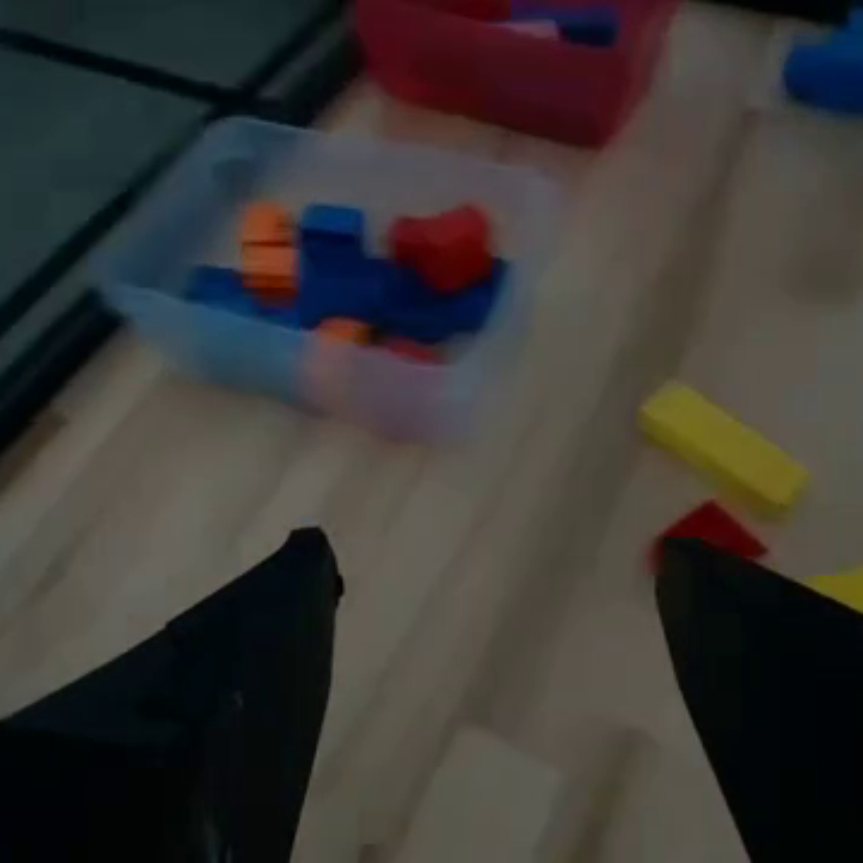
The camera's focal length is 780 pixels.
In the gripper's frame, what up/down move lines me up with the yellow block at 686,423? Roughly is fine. Go 6 cm down.
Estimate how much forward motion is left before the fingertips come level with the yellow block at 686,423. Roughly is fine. The yellow block at 686,423 is 23 cm ahead.
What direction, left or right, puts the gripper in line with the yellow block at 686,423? Right, that's it.
